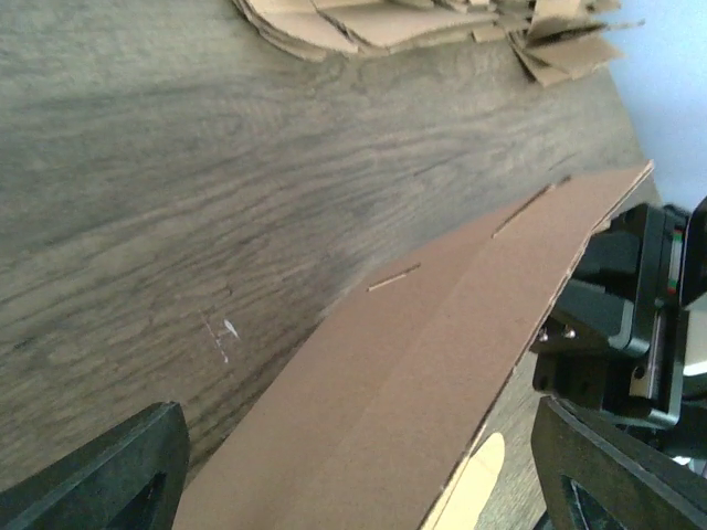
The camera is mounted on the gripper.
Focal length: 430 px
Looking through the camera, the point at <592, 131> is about 52cm away.
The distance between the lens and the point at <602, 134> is 54cm.
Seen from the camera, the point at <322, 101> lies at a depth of 31cm.
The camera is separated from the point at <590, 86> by 54cm.
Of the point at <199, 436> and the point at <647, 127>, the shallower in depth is the point at <199, 436>.
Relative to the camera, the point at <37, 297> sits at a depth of 20cm.
